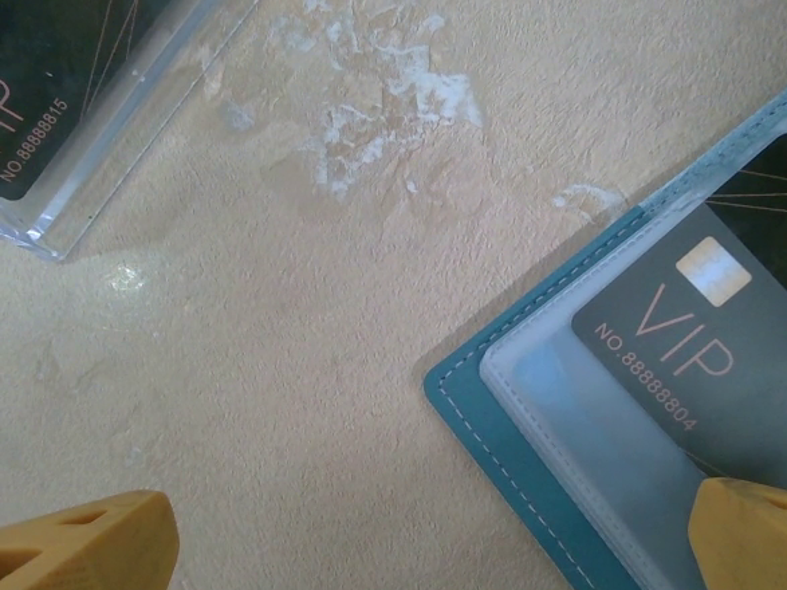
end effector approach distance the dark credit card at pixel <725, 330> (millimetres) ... 18
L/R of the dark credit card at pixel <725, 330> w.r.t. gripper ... right
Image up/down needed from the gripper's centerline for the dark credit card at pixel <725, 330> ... up
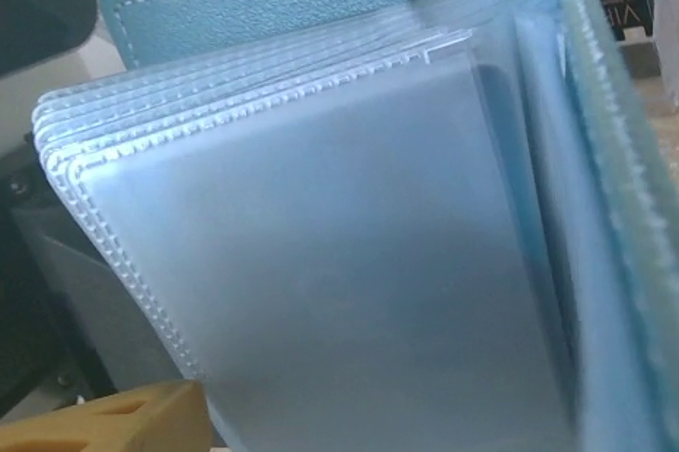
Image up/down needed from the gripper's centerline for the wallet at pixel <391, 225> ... up
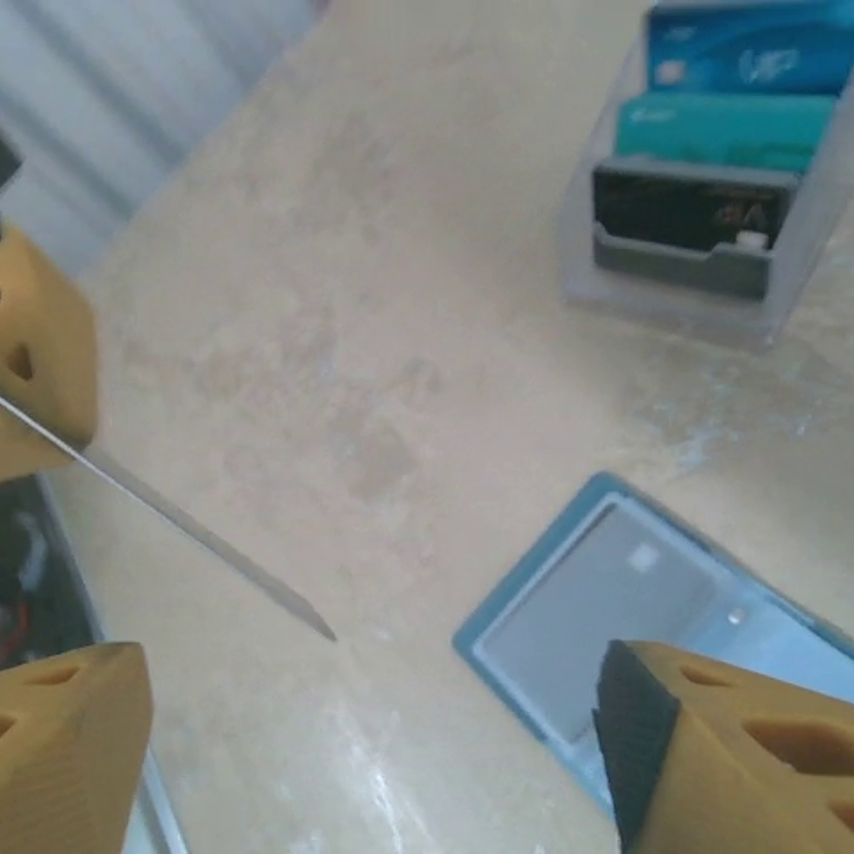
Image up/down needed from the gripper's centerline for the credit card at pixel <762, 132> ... up
